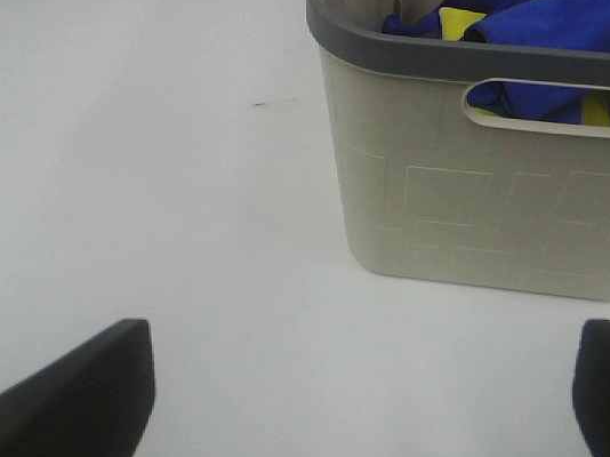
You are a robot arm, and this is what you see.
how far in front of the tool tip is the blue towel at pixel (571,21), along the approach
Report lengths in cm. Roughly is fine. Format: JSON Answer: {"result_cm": 33}
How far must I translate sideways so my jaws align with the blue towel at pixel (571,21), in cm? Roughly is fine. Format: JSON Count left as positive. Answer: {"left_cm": -15}
